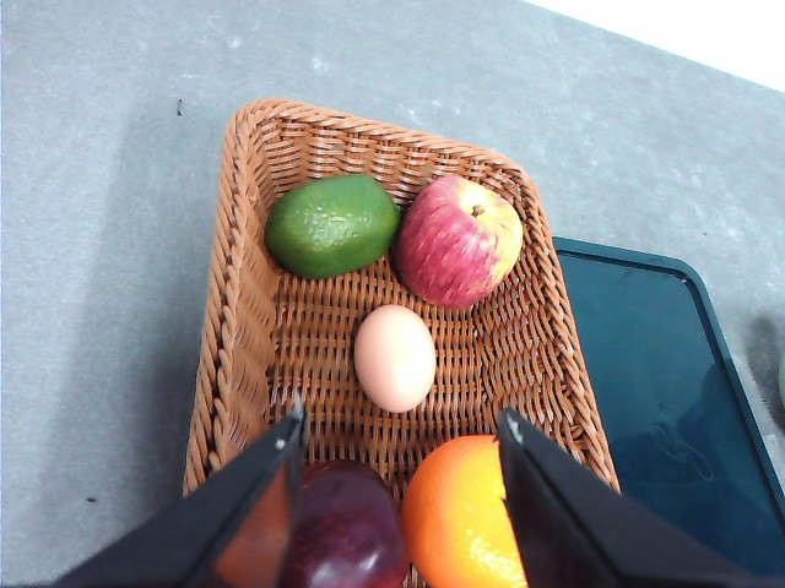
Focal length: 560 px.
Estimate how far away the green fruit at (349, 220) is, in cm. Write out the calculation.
True size ~ 7.4 cm
Edges: (268, 247), (395, 205)
Size in pixels = sqrt((395 - 268)**2 + (247 - 205)**2) = 134 px
Distance = focal length * true size / size in pixels = 560 * 7.4 / 134 = 30.9 cm
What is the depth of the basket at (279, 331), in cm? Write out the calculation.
True size ~ 21.4 cm
Edges: (400, 496), (413, 130)
Size in pixels = sqrt((413 - 400)**2 + (496 - 130)**2) = 366 px
Distance = focal length * true size / size in pixels = 560 * 21.4 / 366 = 32.7 cm
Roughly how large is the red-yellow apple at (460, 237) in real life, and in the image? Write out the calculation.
True size ~ 7.4 cm
Edges: (429, 300), (485, 188)
Size in pixels = sqrt((485 - 429)**2 + (300 - 188)**2) = 125 px
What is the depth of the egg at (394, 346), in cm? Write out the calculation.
True size ~ 5.6 cm
Edges: (394, 305), (394, 412)
Size in pixels = 412 - 305 = 107 px
Distance = focal length * true size / size in pixels = 560 * 5.6 / 107 = 29.3 cm
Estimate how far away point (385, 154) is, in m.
0.35
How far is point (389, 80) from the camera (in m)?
0.47
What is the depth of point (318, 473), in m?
0.23
